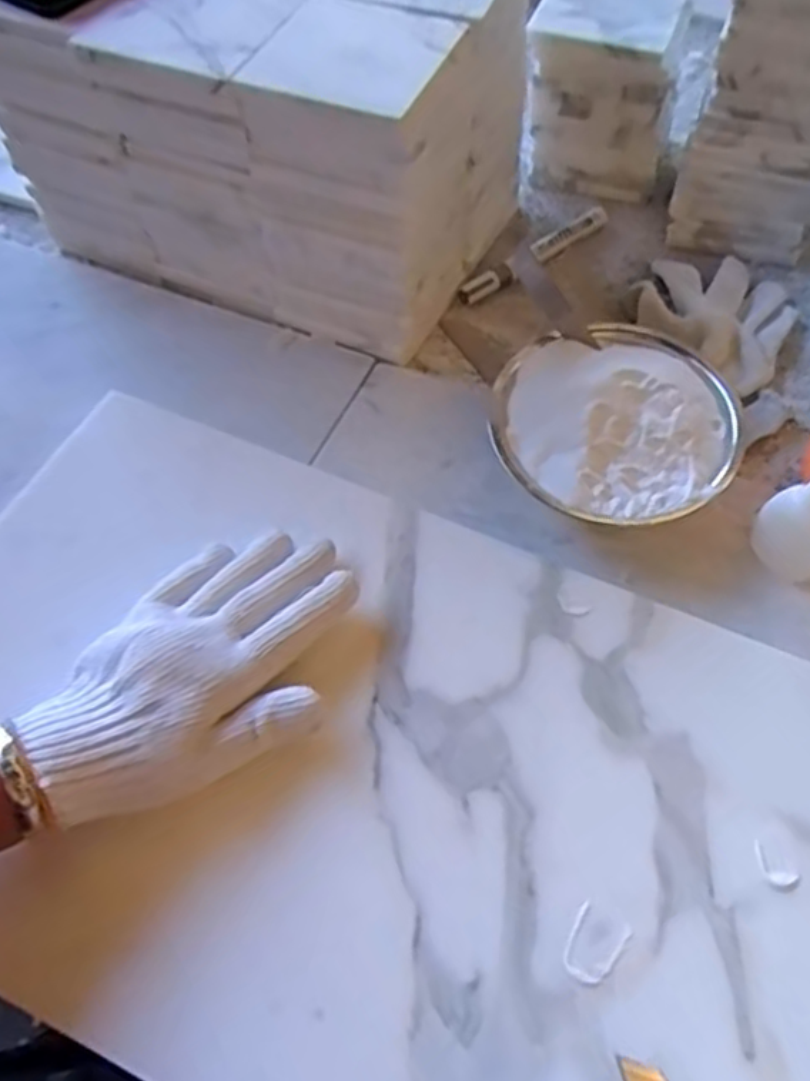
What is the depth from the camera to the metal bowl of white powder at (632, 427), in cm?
50.6
